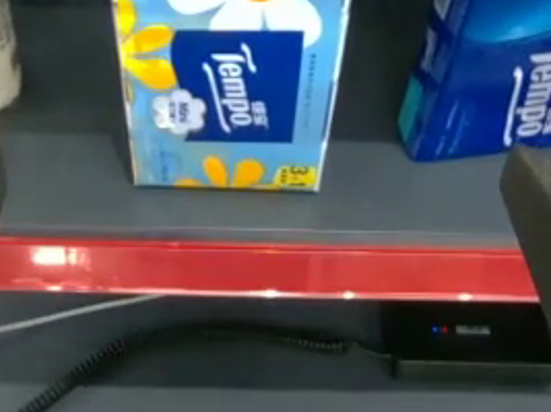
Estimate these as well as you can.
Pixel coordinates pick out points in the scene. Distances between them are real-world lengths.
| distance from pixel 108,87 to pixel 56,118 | 5.3cm |
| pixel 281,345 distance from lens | 83.8cm |
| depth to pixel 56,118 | 53.0cm |
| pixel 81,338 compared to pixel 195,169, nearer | pixel 195,169 |
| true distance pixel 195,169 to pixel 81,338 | 43.7cm |
